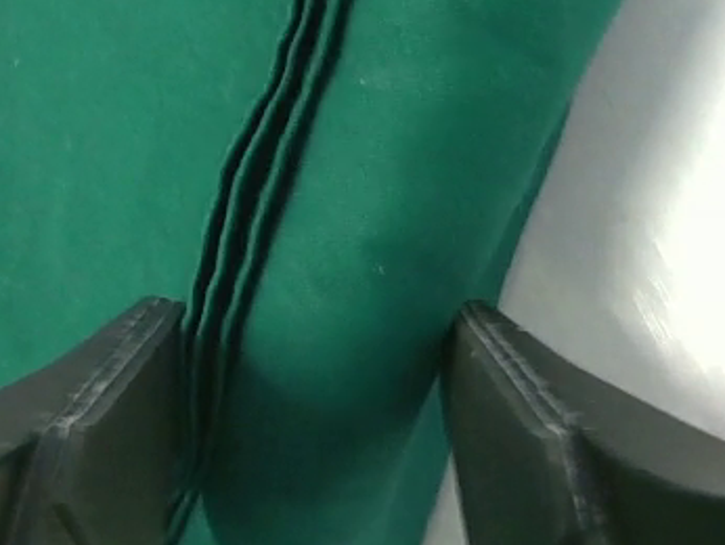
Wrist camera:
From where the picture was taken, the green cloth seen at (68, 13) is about 20.5 cm away.
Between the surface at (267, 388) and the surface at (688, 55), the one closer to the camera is the surface at (267, 388).
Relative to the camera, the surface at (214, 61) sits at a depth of 16.4 cm.
